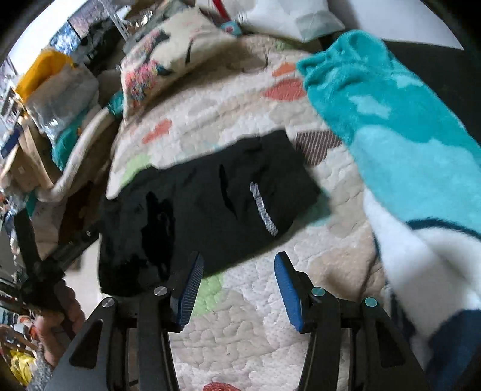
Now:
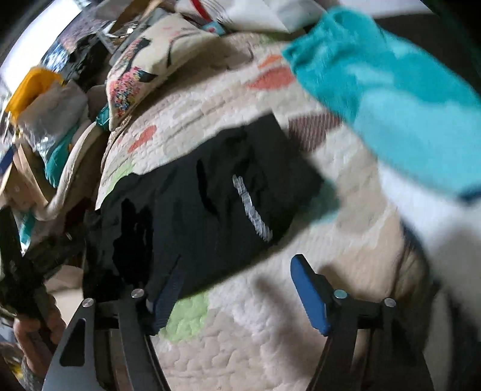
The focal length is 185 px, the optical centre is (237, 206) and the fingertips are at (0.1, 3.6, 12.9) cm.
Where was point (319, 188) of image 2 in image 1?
[316, 197]
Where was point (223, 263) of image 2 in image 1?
[236, 252]
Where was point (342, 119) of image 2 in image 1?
[341, 140]
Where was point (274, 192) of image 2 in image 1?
[282, 198]
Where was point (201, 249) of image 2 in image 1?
[220, 239]
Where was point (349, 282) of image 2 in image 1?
[332, 274]
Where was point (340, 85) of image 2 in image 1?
[343, 110]
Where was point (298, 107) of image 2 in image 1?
[306, 122]
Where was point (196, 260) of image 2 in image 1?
[214, 247]
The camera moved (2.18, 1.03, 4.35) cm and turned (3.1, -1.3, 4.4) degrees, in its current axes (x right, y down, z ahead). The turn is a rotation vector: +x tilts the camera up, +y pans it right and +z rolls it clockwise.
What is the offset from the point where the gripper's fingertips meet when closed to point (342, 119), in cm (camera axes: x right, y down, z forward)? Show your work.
Same point in image 1: (341, 140)
Lens distortion: too large to triangulate
Depth ≈ 19.3 cm
Right of the camera ≈ 13.5 cm
Down from the camera ≈ -11.4 cm
Offset = (right, down, depth) - fingertips = (13.5, -11.4, 19.3) - (0.1, 3.6, 12.9) = (13.4, -15.0, 6.4) cm
Is that point where the fingertips would close? no
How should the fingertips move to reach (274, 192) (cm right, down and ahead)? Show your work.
Same point in image 1: (282, 198)
Lens distortion: small
With the camera's turn undone = (282, 198) rotated by (-3.1, 1.3, -4.4) degrees = (286, 204)
Disparity in x = 286 - 274 = 12 px
Pixels from centre = 286 - 237 = 49 px
Depth = (focal length * move right - pixels from centre * move ahead) / disparity = (185 * 2.18 - 49 * 4.35) / 12 = (403.3 - 213.15) / 12 = 190.15 / 12 = 15.8 cm
Right of the camera = (x - centre x) * depth / focal length = (274 - 237) * 15.8 / 185 = 3.2 cm
Down from the camera = (y - centre y) * depth / focal length = (192 - 206) * 15.8 / 185 = -1.2 cm
Offset = (right, down, depth) - fingertips = (3.2, -1.2, 15.8) - (0.1, 3.6, 12.9) = (3.1, -4.8, 2.9) cm
Is that point where the fingertips would close? no
